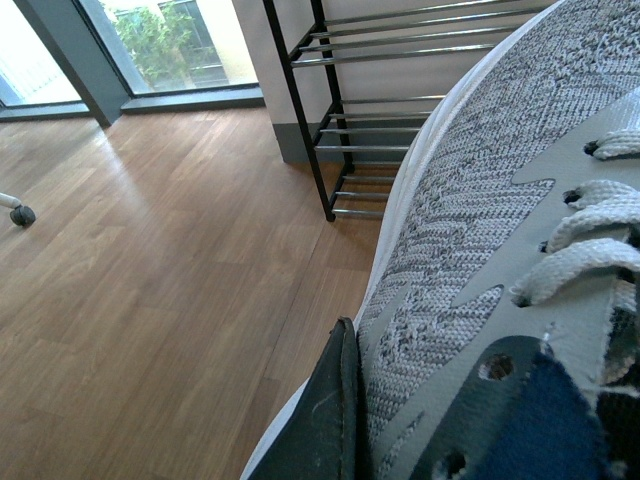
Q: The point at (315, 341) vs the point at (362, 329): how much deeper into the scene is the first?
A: 59.0 centimeters
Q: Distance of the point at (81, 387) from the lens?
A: 73.0 centimeters
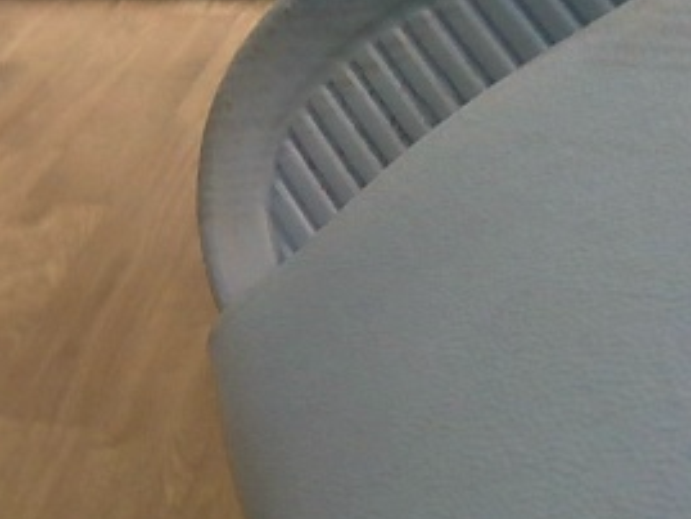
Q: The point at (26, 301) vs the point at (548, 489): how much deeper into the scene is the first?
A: 89.2 centimeters
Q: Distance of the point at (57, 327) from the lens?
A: 92.7 centimeters
